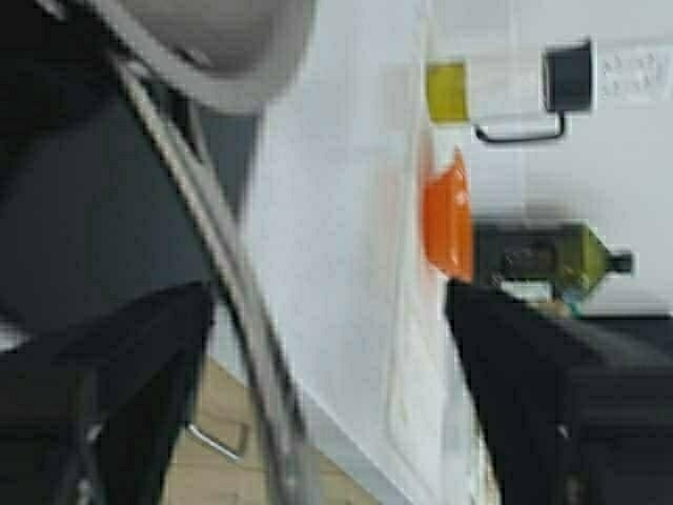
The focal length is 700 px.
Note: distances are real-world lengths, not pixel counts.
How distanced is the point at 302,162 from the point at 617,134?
70.5cm

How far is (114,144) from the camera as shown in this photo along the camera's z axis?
0.226 meters

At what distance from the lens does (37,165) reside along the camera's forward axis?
0.650 feet

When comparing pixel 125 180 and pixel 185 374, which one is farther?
pixel 125 180

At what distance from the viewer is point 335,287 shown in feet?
1.324

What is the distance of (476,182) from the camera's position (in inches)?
40.99

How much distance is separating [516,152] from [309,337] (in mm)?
717

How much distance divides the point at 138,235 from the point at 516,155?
83.7 cm

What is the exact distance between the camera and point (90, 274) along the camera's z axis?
0.219 meters

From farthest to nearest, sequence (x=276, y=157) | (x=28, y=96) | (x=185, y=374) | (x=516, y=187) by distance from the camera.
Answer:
(x=516, y=187)
(x=276, y=157)
(x=28, y=96)
(x=185, y=374)

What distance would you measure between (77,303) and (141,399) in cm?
11.3

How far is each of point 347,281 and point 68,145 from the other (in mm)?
238

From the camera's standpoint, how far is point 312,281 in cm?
36.9

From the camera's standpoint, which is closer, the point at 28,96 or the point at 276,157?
the point at 28,96

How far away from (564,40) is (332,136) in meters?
0.558

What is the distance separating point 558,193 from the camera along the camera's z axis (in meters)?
1.101

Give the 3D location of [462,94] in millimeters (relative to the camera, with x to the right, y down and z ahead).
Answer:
(123, -177, 683)

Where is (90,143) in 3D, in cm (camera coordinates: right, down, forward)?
(-7.6, -4.1, 21.6)

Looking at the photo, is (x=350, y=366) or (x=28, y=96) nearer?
(x=28, y=96)

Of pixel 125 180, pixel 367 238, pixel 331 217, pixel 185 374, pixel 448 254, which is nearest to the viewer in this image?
pixel 185 374

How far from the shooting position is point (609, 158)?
975 mm

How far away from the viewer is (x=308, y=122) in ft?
1.230

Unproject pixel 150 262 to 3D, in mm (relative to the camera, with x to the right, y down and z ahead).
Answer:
(-65, -4, 245)
